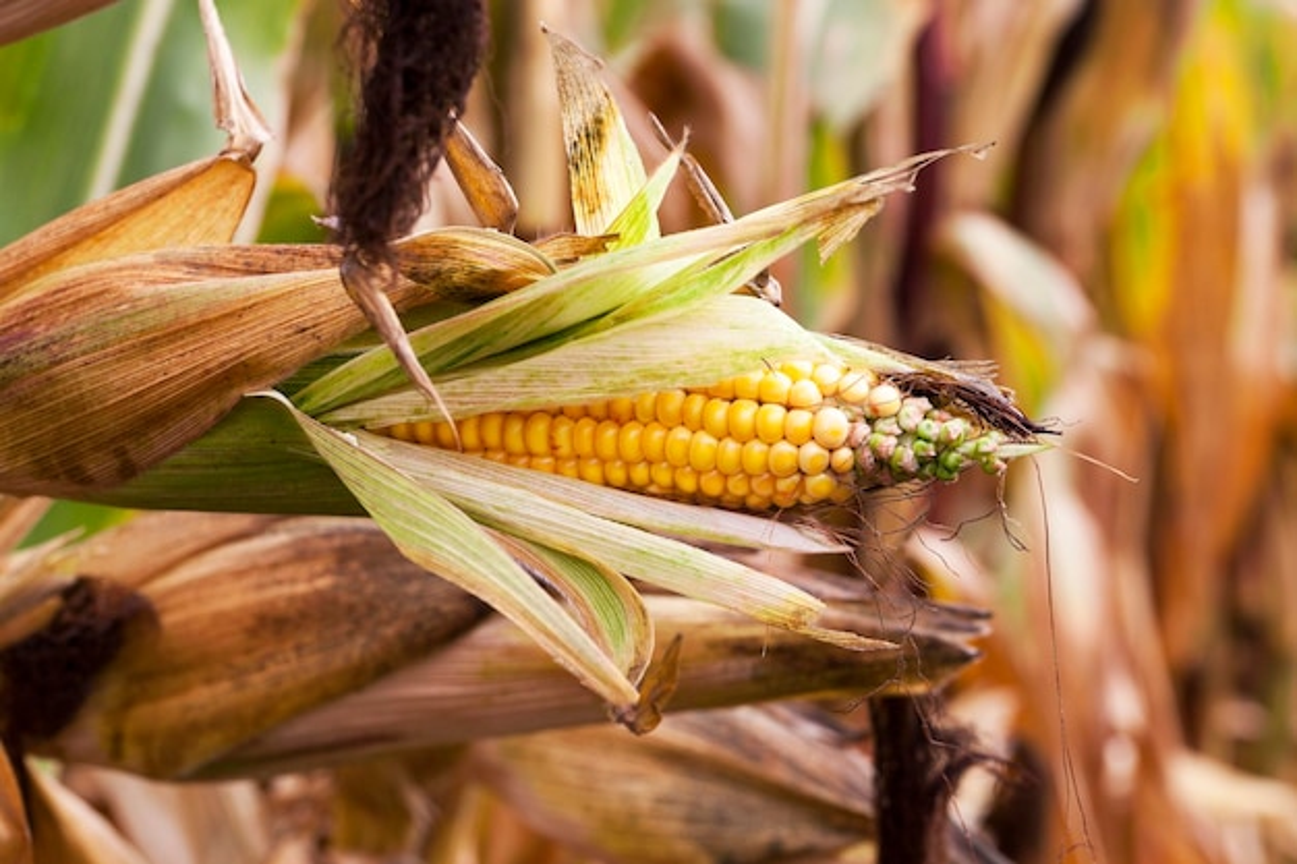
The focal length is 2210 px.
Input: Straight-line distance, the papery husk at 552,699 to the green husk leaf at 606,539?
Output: 0.138 m.
